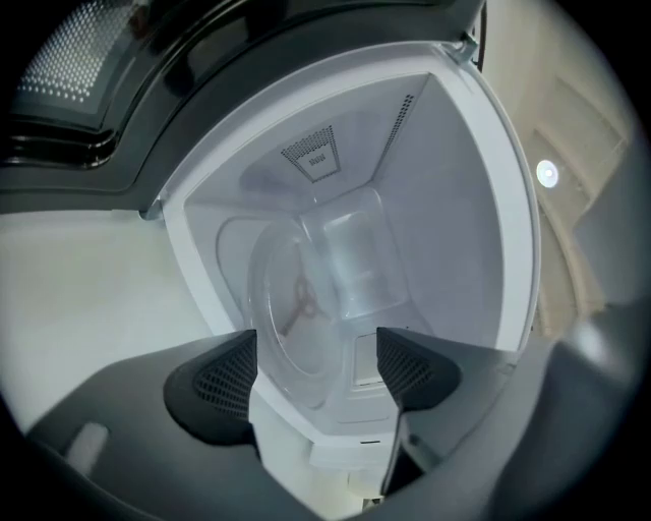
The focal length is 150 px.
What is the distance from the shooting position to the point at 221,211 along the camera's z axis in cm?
11.6

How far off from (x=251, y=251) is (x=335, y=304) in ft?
0.787

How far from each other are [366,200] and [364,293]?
7.89 inches

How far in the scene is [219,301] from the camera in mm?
95

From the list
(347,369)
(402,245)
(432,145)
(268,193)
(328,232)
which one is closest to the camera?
(432,145)

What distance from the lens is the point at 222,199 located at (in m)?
0.108

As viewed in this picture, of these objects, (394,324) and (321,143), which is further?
(394,324)

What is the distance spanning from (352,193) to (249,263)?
239 mm

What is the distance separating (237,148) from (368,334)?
1.061 ft

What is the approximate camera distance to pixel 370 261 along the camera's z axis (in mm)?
324

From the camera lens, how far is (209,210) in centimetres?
10.2

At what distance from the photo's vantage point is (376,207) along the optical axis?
0.291 meters

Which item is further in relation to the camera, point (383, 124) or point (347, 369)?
point (347, 369)

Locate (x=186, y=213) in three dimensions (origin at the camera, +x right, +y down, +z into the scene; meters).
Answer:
(-0.094, -0.032, 0.084)

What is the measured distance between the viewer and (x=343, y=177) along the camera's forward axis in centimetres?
24.3

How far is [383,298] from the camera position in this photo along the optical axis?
0.326m

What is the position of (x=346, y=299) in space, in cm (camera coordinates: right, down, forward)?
(5.7, 9.3, 34.9)

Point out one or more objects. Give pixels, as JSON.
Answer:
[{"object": "glass turntable plate", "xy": [306, 306]}]
